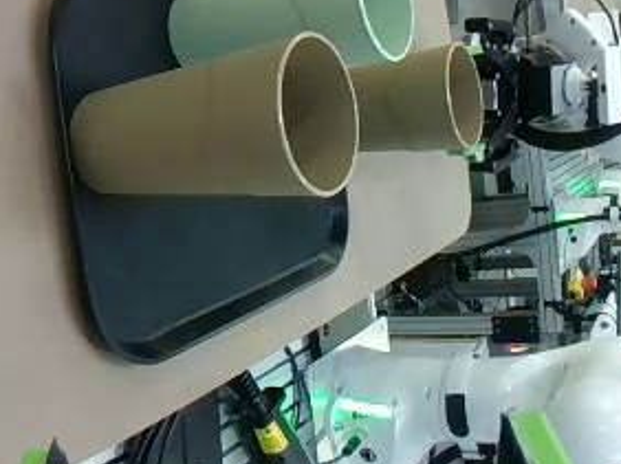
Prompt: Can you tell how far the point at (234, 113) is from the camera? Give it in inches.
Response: ~15.4 in

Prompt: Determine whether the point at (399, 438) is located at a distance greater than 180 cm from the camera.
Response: No

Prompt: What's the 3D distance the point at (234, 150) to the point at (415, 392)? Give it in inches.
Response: ~26.1 in

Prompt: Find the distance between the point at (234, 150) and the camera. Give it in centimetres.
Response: ~39.6 cm

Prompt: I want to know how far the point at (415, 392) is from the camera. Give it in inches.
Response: ~38.9 in

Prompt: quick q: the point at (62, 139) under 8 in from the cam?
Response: No

